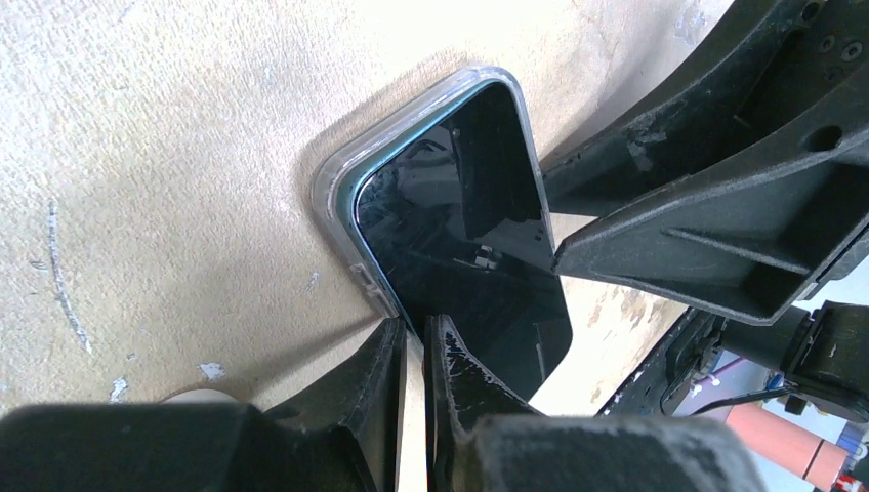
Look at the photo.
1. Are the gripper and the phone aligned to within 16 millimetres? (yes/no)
No.
